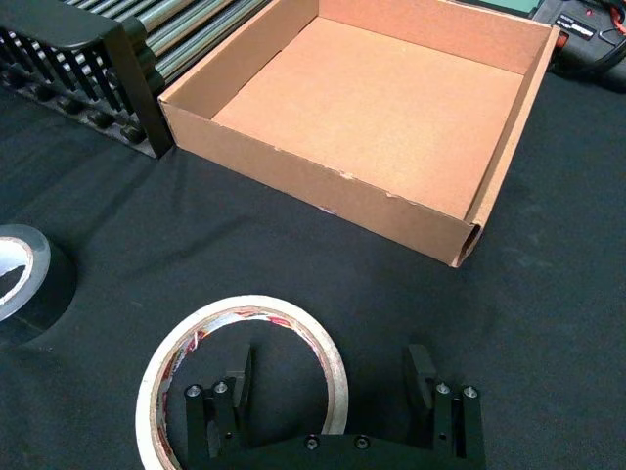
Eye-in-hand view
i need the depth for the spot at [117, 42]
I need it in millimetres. about 194 mm
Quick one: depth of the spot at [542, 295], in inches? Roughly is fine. about 8 in
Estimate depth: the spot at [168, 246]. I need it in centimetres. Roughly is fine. about 22 cm
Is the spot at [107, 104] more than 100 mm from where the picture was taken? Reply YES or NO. YES
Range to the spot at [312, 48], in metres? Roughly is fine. about 0.33 m
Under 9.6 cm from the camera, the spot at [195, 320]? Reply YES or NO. NO
